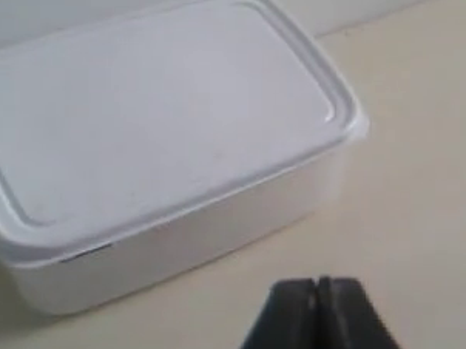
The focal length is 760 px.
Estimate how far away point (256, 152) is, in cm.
36.0
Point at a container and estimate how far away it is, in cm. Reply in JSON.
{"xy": [150, 127], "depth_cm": 36.4}
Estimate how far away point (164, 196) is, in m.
0.336
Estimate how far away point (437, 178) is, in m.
0.447
